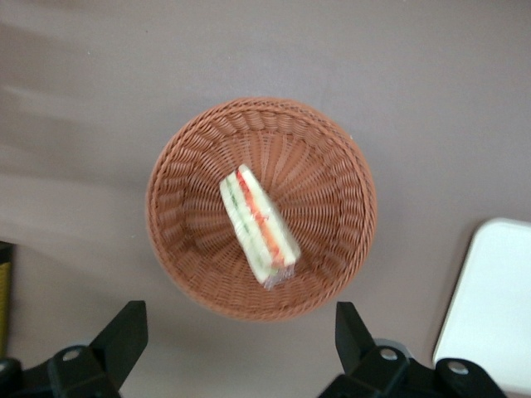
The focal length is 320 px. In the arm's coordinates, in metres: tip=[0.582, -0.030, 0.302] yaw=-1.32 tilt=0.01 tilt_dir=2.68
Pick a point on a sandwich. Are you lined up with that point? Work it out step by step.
Sandwich: pixel (258, 226)
Where the gripper would land: (257, 217)
Offset right in the image ≈ 0.001 m
Offset up in the image ≈ -0.009 m
Image right, in the arm's axes = (cos(yaw), sin(yaw)) = (cos(-1.32), sin(-1.32)) = (0.248, -0.969)
Image up, in the arm's axes = (-sin(yaw), cos(yaw)) = (0.969, 0.248)
Move = offset right · image right + offset up · image up = 0.001 · (0.248, -0.969) + (-0.009) · (0.969, 0.248) = (-0.008, -0.003) m
Goal = tip + move = (0.582, -0.030) + (-0.008, -0.003) = (0.574, -0.033) m
Distance to move = √((-0.008)² + (-0.003)²) = 0.009 m
Lined up (within 0.02 m)? 0.009 < 0.02, so yes
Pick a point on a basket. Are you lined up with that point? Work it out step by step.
Basket: pixel (192, 274)
Where the gripper would land: (257, 217)
Offset right in the image ≈ -0.095 m
Offset up in the image ≈ -0.093 m
Image right, in the arm's axes = (cos(yaw), sin(yaw)) = (cos(-1.32), sin(-1.32)) = (0.248, -0.969)
Image up, in the arm's axes = (-sin(yaw), cos(yaw)) = (0.969, 0.248)
Move = offset right · image right + offset up · image up = -0.095 · (0.248, -0.969) + (-0.093) · (0.969, 0.248) = (-0.114, 0.069) m
Goal = tip + move = (0.582, -0.030) + (-0.114, 0.069) = (0.468, 0.039) m
Distance to move = √((-0.114)² + 0.069²) = 0.133 m
Lined up (within 0.02 m)? 0.133 ≥ 0.02, so no
